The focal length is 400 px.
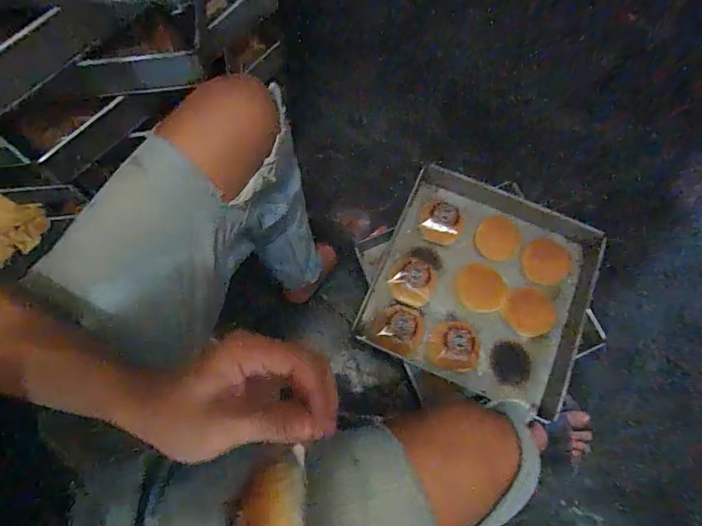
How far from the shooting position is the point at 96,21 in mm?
401

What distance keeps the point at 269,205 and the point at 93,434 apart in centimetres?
31.3

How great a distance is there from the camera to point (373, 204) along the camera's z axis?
913 millimetres

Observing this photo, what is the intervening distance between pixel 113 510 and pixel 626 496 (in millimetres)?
904

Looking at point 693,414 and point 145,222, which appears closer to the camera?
point 145,222

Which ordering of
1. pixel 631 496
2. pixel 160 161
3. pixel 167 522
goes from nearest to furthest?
pixel 167 522, pixel 160 161, pixel 631 496

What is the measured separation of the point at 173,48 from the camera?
0.44m

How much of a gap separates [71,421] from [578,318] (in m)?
0.85

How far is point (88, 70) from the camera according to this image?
457 mm

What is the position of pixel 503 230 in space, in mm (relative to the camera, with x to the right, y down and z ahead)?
(334, -70, 882)

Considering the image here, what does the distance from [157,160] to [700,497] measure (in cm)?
105.2

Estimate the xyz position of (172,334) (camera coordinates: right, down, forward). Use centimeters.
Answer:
(-19.9, 7.9, 45.0)

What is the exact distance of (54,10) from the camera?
38.6 cm

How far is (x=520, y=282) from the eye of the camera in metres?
0.86

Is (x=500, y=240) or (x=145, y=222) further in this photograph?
(x=500, y=240)

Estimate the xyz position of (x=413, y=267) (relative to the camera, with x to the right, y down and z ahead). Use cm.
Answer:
(12.9, 0.9, 82.9)

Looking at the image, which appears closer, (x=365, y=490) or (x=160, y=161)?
(x=365, y=490)

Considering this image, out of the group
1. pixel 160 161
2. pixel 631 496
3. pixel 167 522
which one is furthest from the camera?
pixel 631 496

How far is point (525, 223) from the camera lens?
88.5 centimetres

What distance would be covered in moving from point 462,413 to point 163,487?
0.29 m

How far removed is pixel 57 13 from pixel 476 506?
618 mm

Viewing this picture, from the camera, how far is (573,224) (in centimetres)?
87.2

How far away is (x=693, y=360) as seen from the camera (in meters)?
0.85
